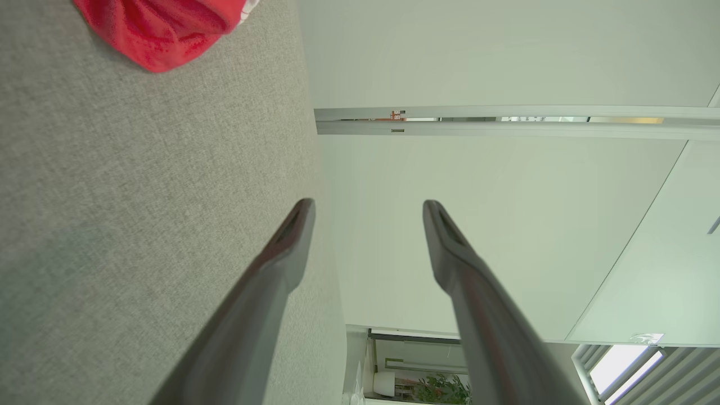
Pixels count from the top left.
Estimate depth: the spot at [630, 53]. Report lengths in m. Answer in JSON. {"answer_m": 0.56}
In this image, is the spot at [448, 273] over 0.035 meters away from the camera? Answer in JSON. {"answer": true}
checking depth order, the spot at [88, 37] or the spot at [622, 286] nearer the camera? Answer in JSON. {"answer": "spot at [88, 37]"}
